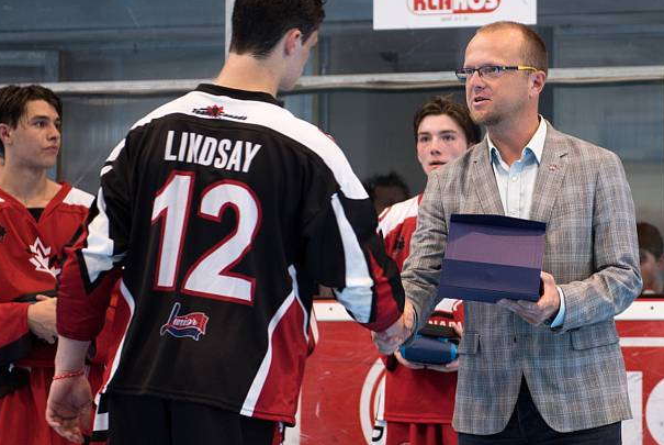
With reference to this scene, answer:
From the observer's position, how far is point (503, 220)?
490cm

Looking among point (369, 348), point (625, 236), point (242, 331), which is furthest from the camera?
point (369, 348)

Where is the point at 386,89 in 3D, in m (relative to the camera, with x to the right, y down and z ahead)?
(0.26, -0.64, 10.51)

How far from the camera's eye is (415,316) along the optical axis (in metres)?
5.55

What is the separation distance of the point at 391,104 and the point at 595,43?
3.41 feet

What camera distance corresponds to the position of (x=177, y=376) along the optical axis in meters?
4.42

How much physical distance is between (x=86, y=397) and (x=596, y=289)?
1233 mm

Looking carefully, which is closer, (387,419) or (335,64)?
(387,419)

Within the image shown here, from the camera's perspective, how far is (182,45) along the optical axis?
10.9 metres

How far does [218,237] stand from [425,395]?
10.9ft

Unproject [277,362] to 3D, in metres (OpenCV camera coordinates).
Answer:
(-0.11, 0.29, 4.55)

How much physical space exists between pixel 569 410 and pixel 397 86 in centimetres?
540

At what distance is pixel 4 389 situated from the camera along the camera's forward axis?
745cm

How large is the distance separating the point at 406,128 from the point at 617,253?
16.9ft

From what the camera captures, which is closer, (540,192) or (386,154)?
(540,192)

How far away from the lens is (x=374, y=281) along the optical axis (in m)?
4.74

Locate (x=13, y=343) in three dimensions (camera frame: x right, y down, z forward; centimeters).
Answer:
(-105, 40, 719)

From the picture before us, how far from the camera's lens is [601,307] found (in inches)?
203

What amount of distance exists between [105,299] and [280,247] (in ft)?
1.75

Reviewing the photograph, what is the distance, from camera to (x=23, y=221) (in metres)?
7.54

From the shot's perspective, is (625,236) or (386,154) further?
(386,154)

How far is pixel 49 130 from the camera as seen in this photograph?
7765 mm

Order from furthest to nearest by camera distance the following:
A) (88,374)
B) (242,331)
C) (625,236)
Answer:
(88,374) → (625,236) → (242,331)
